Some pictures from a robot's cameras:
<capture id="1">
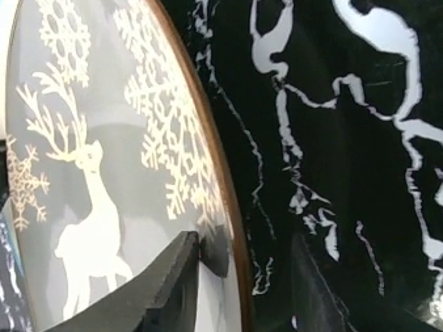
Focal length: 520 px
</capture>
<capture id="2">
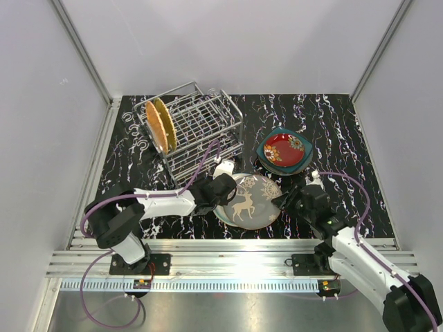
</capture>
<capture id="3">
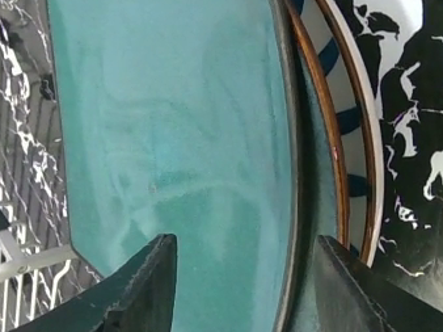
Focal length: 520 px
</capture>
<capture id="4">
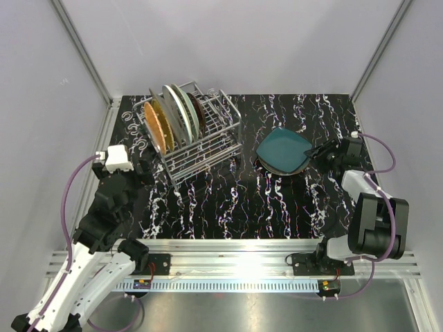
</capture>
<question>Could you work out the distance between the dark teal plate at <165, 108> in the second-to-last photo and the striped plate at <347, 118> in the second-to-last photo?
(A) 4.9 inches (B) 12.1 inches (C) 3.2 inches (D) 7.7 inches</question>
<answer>(C) 3.2 inches</answer>
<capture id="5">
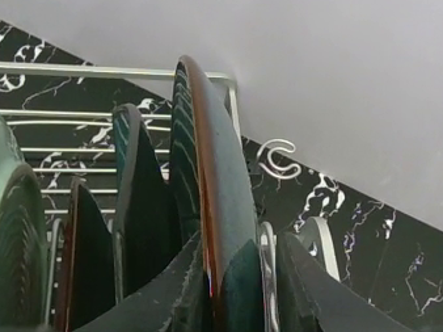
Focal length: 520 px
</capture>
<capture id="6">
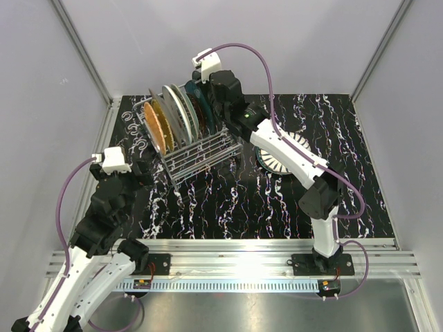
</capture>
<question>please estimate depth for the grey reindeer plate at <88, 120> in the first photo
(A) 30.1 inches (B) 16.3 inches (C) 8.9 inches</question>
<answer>(C) 8.9 inches</answer>
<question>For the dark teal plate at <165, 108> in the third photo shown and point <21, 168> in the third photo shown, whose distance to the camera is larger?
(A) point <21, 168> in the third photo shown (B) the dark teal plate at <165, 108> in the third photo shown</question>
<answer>(A) point <21, 168> in the third photo shown</answer>
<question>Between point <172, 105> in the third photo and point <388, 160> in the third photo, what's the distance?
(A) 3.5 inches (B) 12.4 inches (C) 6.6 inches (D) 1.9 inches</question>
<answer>(A) 3.5 inches</answer>
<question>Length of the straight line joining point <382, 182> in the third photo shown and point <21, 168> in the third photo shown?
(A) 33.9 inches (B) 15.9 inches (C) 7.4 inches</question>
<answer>(B) 15.9 inches</answer>
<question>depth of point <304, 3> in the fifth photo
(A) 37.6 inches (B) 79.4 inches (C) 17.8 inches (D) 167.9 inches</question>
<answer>(C) 17.8 inches</answer>
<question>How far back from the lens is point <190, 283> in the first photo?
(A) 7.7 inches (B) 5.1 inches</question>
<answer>(B) 5.1 inches</answer>
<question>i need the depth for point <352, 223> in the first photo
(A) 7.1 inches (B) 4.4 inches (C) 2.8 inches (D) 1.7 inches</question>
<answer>(A) 7.1 inches</answer>
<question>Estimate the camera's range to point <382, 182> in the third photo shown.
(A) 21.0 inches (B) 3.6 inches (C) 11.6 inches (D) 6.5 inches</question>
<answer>(D) 6.5 inches</answer>
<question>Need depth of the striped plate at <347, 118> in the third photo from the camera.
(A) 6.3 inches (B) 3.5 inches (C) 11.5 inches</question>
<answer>(A) 6.3 inches</answer>
